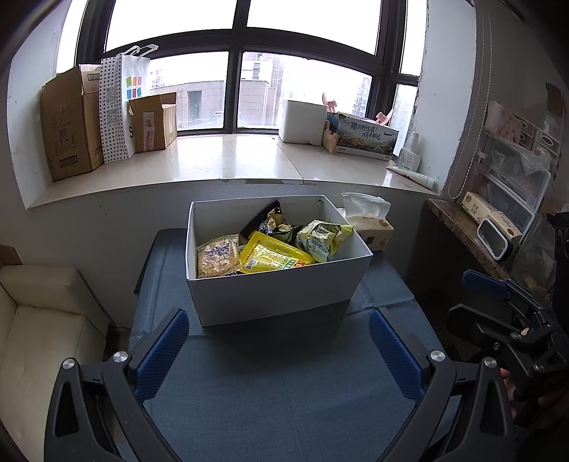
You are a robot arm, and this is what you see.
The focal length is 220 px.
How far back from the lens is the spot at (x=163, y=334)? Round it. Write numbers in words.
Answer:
eight centimetres
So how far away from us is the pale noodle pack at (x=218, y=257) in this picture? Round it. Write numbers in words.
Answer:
thirty-seven centimetres
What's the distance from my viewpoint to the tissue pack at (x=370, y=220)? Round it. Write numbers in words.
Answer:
fifty centimetres
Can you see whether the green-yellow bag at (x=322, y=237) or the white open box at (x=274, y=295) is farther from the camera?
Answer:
the green-yellow bag
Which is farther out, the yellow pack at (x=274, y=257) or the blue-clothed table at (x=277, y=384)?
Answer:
the yellow pack
